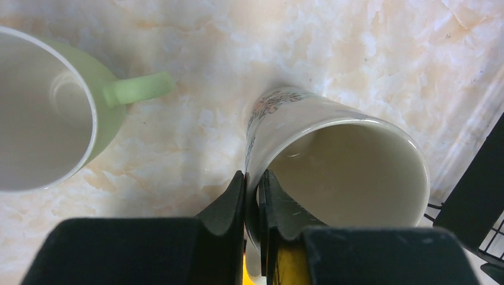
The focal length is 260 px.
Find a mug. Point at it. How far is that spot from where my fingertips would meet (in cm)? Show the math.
Where the fingertips would meet: pixel (256, 176), depth ≈ 14.9 cm
Mug: pixel (345, 161), depth ≈ 19.2 cm
Forward = object depth - fingertip depth = 19.2 - 14.9 = 4.3 cm
Right of the fingertips ≈ 6.7 cm
Down from the fingertips ≈ -0.5 cm
Total distance = sqrt(forward^2 + right^2 + down^2) = sqrt(4.3^2 + 6.7^2 + (-0.5)^2) = 8.0 cm
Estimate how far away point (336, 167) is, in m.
0.198
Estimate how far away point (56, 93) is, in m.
0.205
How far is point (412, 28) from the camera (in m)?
0.263
